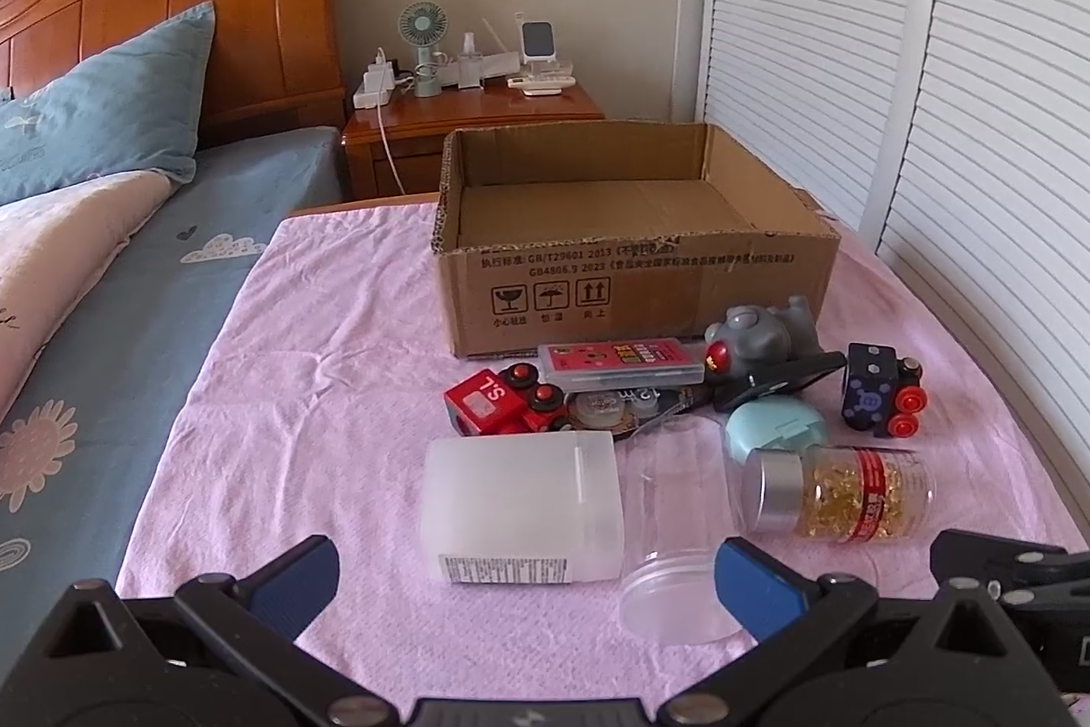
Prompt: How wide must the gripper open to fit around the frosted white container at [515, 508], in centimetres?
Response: Around 7.9cm.

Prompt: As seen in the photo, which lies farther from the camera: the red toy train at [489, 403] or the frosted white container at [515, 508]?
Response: The red toy train.

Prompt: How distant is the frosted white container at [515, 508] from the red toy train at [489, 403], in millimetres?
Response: Around 77mm.

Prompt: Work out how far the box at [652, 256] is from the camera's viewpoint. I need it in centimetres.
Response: Around 31.2cm.

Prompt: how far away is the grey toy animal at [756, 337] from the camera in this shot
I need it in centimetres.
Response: Around 28.6cm.

